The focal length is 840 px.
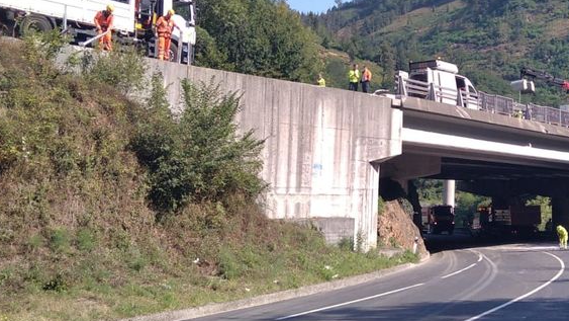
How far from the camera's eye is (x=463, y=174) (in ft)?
171

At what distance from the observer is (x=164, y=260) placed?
59.7ft

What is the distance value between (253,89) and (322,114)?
10.2 ft

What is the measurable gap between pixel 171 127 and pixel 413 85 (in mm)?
14585

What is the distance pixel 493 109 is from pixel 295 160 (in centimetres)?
1333

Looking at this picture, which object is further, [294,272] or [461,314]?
[294,272]

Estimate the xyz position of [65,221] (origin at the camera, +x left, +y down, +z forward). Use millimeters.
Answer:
(4303, 1185, 17173)

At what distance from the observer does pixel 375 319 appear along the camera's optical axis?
44.8 feet

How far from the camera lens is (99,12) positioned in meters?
24.0

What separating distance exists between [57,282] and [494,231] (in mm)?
47734

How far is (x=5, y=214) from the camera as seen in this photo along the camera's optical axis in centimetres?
1616

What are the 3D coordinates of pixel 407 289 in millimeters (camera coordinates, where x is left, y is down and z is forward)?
(-2855, 2972, 19315)

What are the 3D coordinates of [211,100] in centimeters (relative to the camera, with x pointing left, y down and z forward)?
(185, -154, 2176)

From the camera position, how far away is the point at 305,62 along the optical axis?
149ft

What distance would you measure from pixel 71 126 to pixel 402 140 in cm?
1492

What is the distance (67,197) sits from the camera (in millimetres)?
17521

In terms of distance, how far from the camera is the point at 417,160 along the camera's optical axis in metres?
36.0

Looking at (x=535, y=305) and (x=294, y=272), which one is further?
(x=294, y=272)

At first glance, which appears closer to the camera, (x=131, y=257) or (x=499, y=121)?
(x=131, y=257)

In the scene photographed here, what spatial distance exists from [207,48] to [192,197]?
80.7ft

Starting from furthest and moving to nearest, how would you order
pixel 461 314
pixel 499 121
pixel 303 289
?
pixel 499 121, pixel 303 289, pixel 461 314

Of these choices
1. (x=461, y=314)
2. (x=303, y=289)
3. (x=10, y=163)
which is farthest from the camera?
(x=303, y=289)

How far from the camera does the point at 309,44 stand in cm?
4968
